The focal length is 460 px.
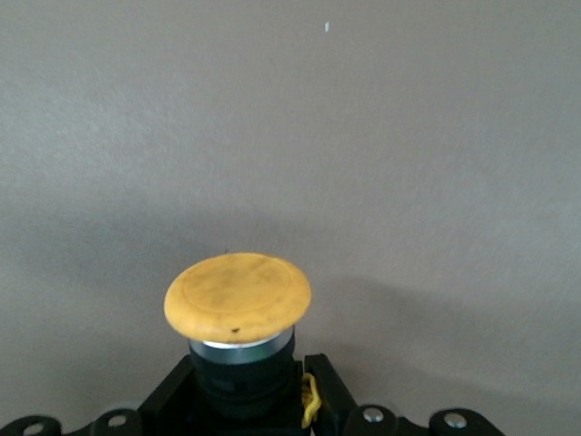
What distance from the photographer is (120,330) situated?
203mm

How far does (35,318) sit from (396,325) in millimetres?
163

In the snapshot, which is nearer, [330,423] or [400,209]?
[330,423]

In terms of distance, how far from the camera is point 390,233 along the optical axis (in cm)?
18.8

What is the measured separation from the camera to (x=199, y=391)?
0.441 ft

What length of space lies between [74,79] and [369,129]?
13.7 cm

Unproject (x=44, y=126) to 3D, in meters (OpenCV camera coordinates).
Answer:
(-0.115, -0.043, 0.210)

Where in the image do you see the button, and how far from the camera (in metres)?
(238, 298), 0.124 metres

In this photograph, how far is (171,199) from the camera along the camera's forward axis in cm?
20.0

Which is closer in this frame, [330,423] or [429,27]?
[330,423]

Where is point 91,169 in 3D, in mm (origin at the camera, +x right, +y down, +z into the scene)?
(-91, -22, 206)

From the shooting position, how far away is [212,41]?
0.649ft

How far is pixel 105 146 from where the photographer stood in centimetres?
20.5

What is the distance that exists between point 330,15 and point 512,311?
0.462 ft

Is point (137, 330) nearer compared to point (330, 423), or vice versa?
point (330, 423)

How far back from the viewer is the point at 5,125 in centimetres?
21.4

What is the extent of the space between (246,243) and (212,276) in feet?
0.199

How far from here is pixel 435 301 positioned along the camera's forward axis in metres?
0.184
